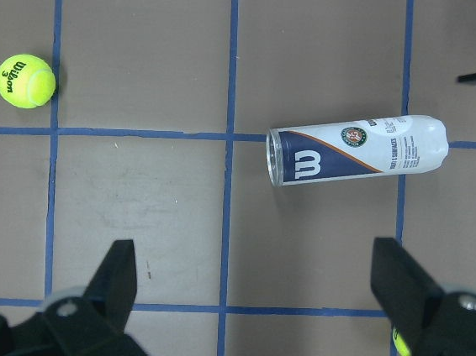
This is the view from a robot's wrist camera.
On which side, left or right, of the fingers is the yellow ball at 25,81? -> left
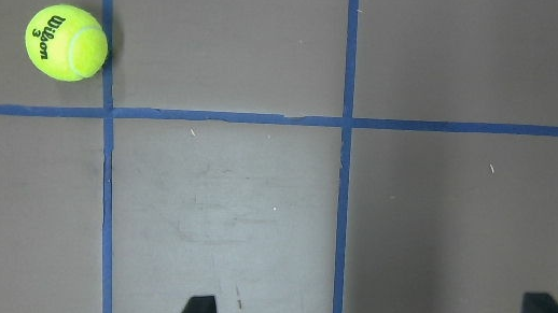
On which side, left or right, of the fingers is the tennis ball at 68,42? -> left
